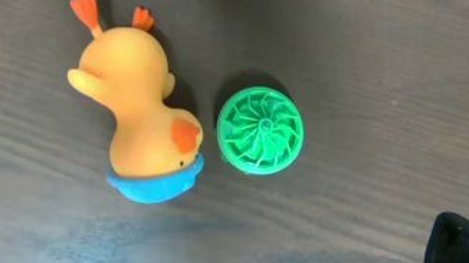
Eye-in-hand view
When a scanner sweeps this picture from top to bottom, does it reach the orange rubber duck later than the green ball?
no
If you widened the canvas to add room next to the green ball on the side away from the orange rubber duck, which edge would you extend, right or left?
right
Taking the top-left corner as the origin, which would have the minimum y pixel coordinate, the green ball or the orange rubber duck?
the orange rubber duck
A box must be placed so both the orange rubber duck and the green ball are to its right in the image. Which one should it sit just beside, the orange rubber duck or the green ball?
the orange rubber duck
